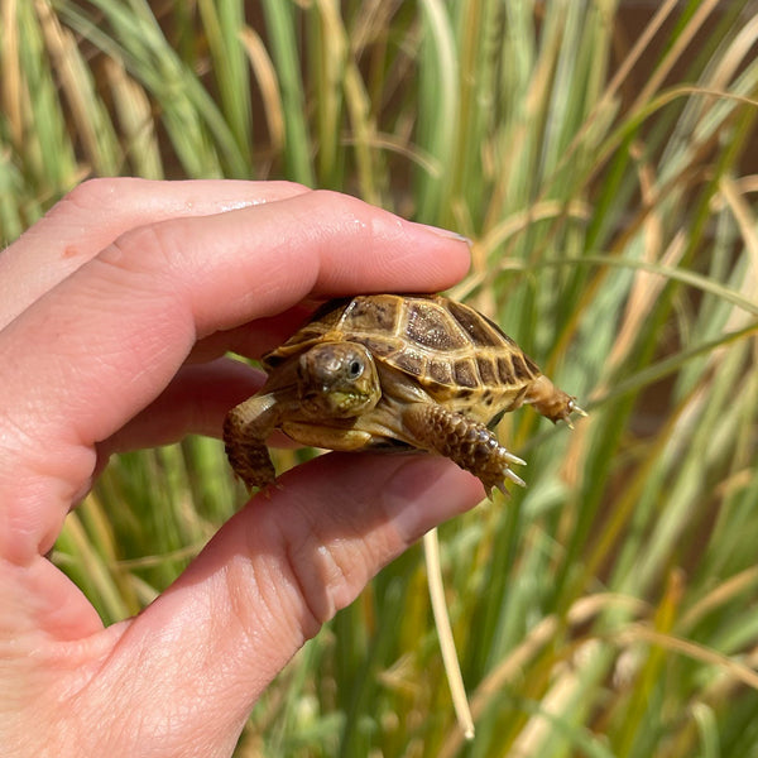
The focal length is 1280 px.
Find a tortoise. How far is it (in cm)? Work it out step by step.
Pixel: (393, 385)
Opposite edges: (226, 416), (572, 398)
Span in pixels = sqrt((572 - 226)^2 + (416 - 398)^2) = 346 px
True span: about 4.9 cm
Distance = focal length * true span / span in pixels = 1280 * 4.9 / 346 = 18.1 cm
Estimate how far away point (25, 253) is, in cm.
18.3
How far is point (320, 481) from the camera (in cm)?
18.4
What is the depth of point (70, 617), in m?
0.164
